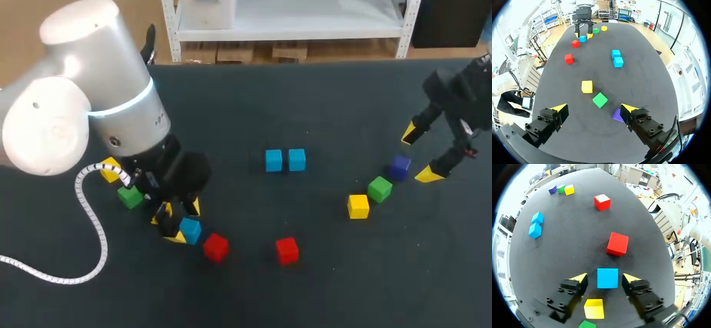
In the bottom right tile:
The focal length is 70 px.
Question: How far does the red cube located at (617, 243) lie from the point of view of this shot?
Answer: 113 mm

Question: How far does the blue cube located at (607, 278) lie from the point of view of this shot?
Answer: 98 mm

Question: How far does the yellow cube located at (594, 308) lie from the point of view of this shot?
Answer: 82 mm

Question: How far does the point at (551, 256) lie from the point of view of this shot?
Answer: 128 mm

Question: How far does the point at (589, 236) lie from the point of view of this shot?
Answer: 146 mm

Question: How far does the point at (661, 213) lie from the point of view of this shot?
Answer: 329 mm

